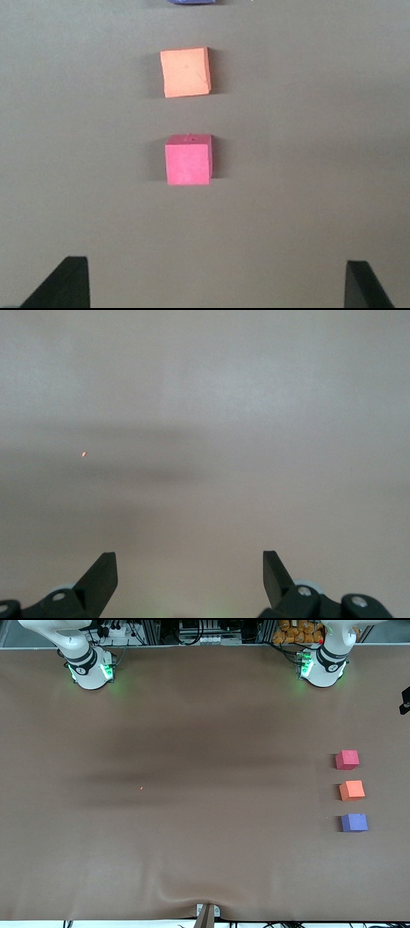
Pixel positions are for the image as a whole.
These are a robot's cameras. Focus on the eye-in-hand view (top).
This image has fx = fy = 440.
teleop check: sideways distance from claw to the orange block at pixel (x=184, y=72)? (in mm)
left by 71
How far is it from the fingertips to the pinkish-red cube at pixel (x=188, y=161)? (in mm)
449
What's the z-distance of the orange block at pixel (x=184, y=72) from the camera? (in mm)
582
